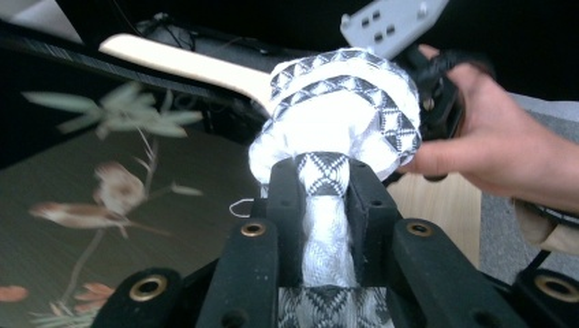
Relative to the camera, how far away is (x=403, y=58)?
0.537 ft

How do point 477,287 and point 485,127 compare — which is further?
point 485,127

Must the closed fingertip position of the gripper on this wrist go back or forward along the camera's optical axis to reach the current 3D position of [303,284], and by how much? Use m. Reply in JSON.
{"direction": "back", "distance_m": 0.036}

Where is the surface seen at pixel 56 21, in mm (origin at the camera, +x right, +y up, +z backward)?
(-1171, 718, -1477)

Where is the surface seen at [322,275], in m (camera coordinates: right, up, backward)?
(0.009, -0.029, -0.077)

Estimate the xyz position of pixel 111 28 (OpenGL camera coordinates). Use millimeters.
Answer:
(-806, 615, -1327)

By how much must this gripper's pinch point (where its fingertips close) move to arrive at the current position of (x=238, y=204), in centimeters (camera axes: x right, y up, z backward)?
(-6.7, -3.7, -21.8)

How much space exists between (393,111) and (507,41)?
117.1cm

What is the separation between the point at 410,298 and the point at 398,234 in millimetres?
14

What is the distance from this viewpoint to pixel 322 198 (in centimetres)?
8.3

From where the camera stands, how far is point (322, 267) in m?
0.077

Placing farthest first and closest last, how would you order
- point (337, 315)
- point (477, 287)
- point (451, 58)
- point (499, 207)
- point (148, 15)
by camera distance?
1. point (148, 15)
2. point (499, 207)
3. point (451, 58)
4. point (337, 315)
5. point (477, 287)

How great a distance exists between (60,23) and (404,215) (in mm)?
1906

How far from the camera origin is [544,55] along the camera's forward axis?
3.216 ft

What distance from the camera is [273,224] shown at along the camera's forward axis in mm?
70

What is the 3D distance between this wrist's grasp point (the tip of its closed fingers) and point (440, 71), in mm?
108

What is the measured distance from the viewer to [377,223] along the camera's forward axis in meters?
0.073

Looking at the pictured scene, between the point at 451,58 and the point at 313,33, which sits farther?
the point at 313,33

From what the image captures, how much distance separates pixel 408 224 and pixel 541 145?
15.9cm

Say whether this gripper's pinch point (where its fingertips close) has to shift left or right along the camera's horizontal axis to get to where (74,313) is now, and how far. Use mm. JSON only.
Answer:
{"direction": "left", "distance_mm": 156}

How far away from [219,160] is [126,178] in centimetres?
23.2

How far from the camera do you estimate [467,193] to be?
1.124 ft

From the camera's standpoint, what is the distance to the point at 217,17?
128.1 cm

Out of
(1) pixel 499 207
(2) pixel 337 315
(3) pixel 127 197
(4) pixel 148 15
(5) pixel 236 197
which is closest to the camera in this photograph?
(2) pixel 337 315

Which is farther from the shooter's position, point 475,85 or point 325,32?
point 325,32

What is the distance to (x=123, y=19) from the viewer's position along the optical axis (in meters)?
1.329

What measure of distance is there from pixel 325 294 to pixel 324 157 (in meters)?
0.037
